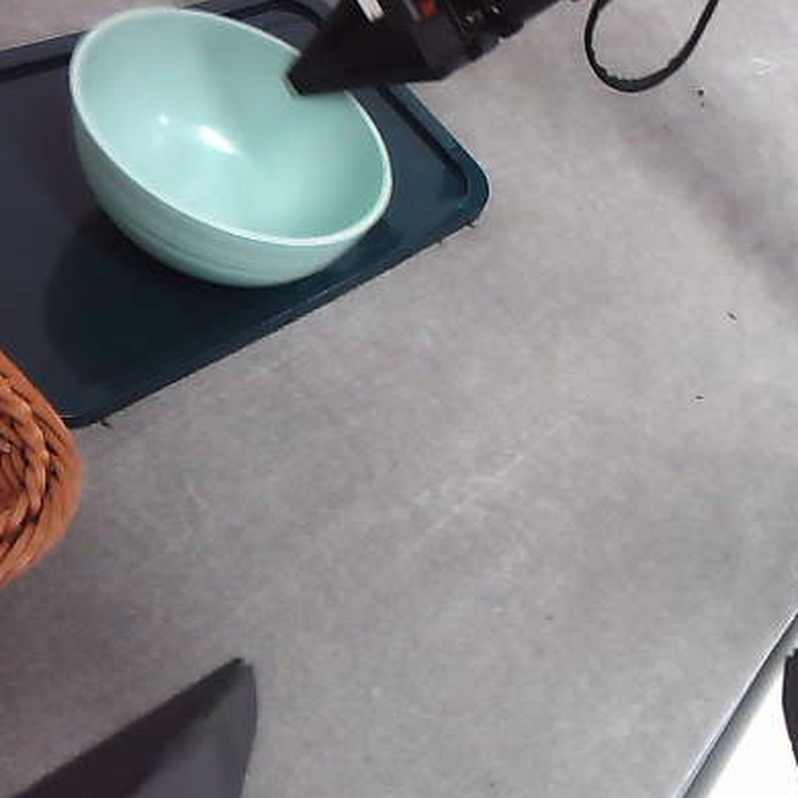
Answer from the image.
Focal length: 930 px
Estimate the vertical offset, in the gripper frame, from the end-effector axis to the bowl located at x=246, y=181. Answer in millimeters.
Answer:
Up: 41 mm.
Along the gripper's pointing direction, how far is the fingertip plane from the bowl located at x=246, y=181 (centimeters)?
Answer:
33.3 cm.
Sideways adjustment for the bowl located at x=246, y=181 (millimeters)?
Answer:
Left: 126 mm.
